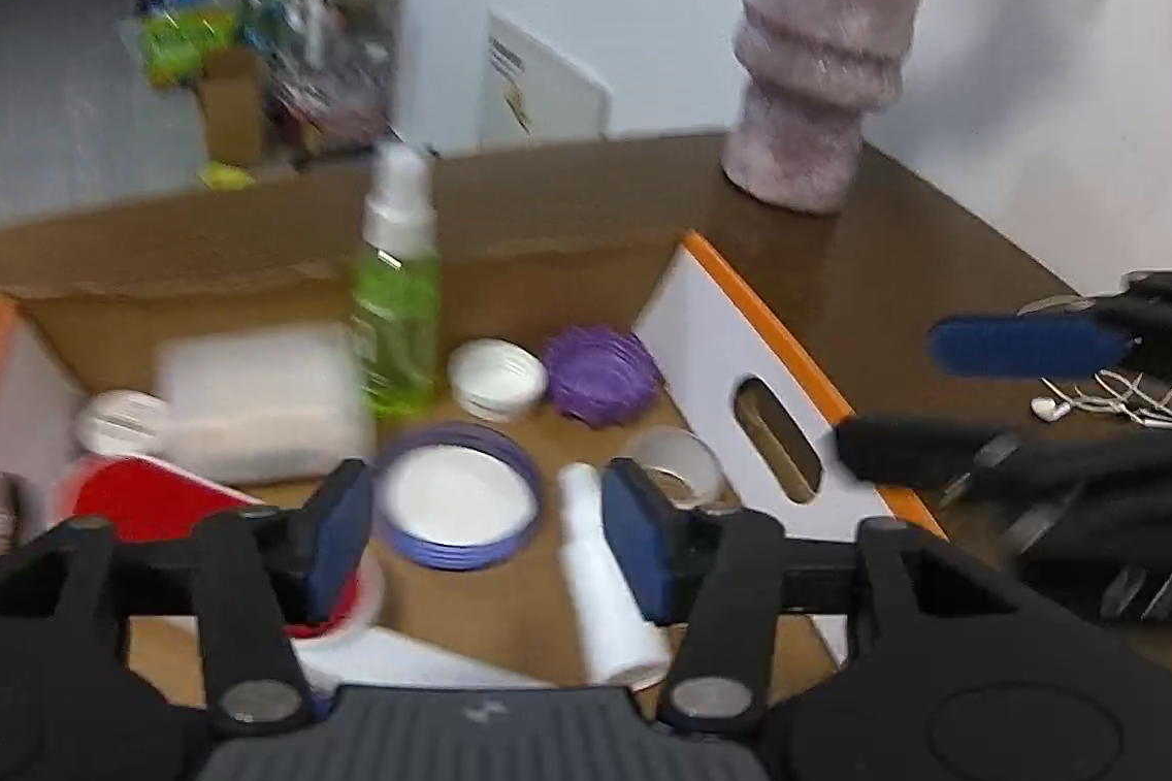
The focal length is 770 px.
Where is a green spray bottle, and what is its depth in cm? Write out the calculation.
Position in the image: (396, 321)
Edges: (352, 282), (441, 282)
Apparent size = 441 - 352 = 89 px
Real size: about 3.7 cm
Depth = focal length * real size / apparent size = 770 * 3.7 / 89 = 32.0 cm
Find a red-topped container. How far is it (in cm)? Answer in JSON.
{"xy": [143, 501], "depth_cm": 25.8}
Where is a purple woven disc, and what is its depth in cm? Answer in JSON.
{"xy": [603, 372], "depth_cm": 35.7}
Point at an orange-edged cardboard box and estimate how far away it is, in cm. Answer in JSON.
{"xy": [762, 311], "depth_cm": 32.4}
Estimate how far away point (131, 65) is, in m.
2.621
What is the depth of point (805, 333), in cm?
43.7
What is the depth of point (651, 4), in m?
1.029
